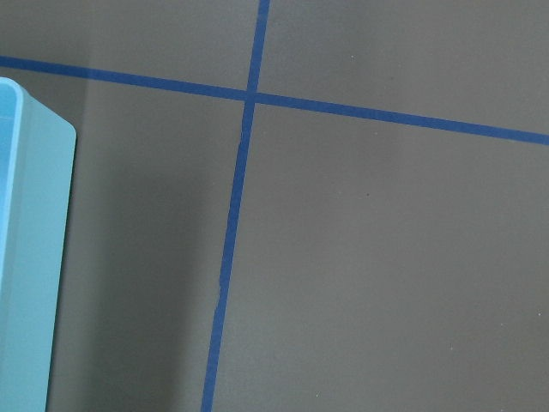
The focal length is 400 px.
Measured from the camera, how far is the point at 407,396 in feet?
1.288

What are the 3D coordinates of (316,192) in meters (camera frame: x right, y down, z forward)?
(0.042, -0.012, 0.391)

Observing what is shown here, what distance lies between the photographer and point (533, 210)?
1.317 feet

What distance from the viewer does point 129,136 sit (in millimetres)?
383

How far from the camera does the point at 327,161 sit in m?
0.392

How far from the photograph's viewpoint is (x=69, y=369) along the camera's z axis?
0.376 meters

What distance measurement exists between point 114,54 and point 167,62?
52 mm

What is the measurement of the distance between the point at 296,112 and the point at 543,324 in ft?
1.085

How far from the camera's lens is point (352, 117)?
39.4 centimetres

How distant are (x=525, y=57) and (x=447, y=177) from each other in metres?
0.149

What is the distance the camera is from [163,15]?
0.386 m

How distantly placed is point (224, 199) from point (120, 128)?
121mm

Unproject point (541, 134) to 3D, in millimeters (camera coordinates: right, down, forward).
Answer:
(273, -72, 403)

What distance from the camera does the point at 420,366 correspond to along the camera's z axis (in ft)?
1.291

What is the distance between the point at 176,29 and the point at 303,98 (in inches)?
5.54

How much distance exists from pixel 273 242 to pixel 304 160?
0.086m

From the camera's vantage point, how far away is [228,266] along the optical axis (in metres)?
0.386

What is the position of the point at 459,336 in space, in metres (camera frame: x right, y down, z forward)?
(0.185, 0.133, 0.396)
